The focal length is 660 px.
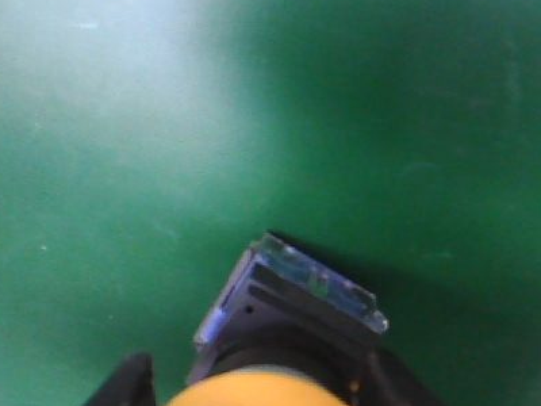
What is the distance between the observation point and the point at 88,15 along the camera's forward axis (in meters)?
0.154

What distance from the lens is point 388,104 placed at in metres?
0.158

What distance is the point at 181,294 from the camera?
17.1cm

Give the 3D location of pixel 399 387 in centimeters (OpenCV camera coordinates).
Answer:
(1.9, 2.7, 9.8)

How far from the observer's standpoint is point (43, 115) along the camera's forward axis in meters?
0.160

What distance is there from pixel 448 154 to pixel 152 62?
73mm

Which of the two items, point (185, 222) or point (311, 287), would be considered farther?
point (185, 222)

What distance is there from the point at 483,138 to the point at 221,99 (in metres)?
0.063

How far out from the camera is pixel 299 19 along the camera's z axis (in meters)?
0.154

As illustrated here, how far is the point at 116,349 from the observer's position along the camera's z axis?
0.575 feet

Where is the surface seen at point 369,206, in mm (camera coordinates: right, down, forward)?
(24, 1, 164)

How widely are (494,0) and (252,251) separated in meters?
0.078

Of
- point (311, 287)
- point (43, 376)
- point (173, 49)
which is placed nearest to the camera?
point (311, 287)

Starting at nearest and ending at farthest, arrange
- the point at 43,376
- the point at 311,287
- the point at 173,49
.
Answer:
the point at 311,287, the point at 173,49, the point at 43,376

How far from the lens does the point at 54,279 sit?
17.0cm

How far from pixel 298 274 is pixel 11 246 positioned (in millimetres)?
77

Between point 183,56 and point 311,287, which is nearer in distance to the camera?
point 311,287

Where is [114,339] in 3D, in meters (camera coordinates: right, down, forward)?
(-0.041, 0.036, 0.174)

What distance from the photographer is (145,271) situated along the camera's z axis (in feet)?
0.556

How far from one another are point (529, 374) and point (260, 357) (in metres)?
0.092

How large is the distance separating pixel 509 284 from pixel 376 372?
3.05 inches

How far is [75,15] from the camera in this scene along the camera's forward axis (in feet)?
0.506
